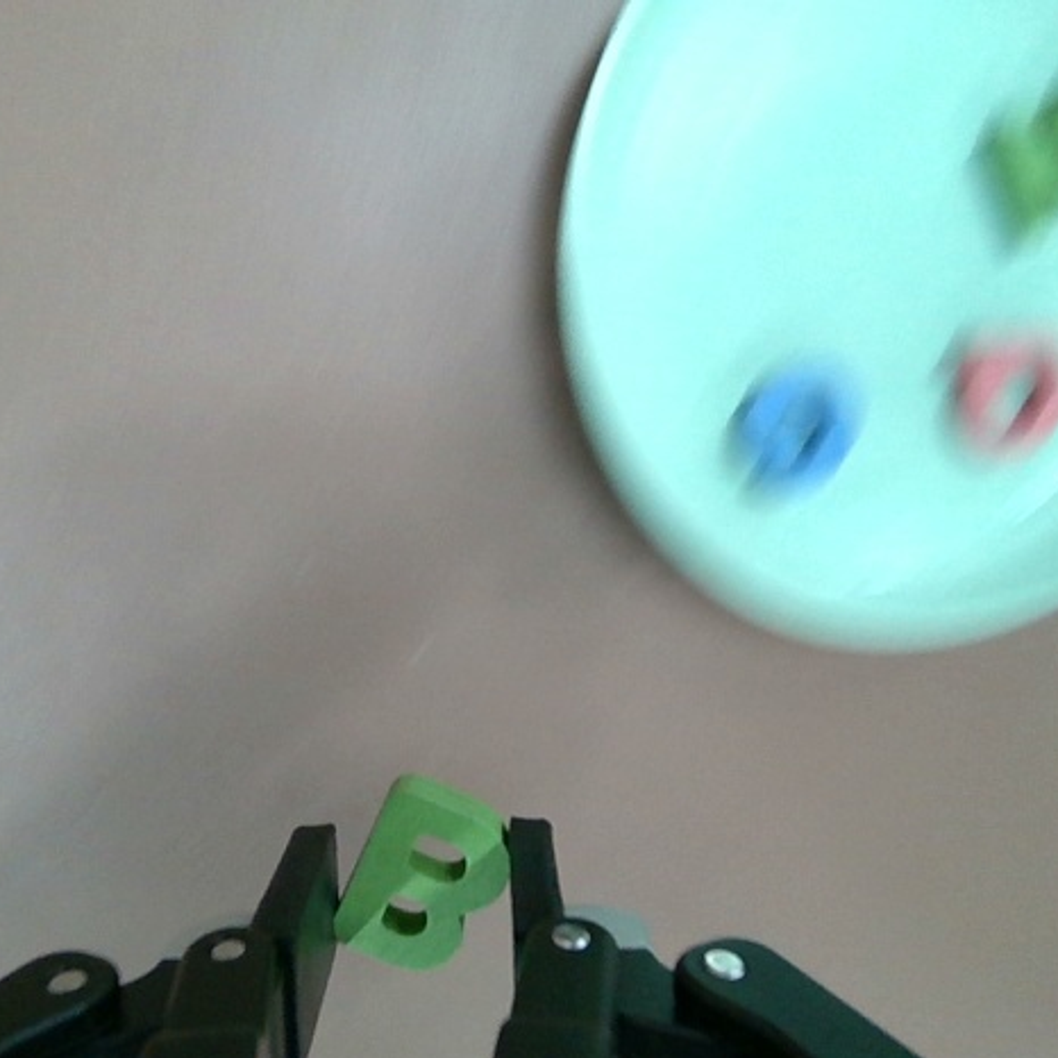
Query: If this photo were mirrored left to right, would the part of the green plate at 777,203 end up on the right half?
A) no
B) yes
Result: A
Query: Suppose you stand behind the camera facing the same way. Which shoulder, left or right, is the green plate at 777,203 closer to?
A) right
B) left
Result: A
